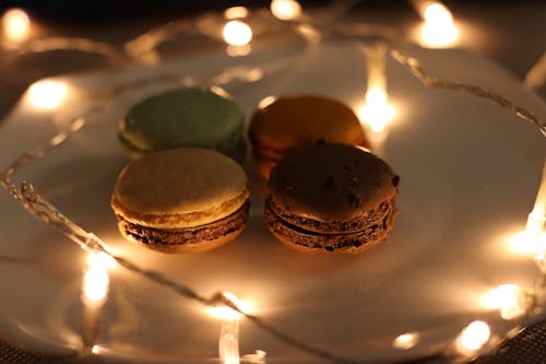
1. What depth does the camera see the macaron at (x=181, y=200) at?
That's 33.7 centimeters.
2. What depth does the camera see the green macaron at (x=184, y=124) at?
That's 37.9 centimeters.
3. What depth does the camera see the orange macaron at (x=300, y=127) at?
That's 37.5 centimeters.
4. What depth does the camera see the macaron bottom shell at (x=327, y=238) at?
That's 33.6 centimeters.
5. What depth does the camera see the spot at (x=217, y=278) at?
That's 33.9 centimeters.
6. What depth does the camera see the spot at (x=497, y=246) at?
That's 34.6 centimeters.
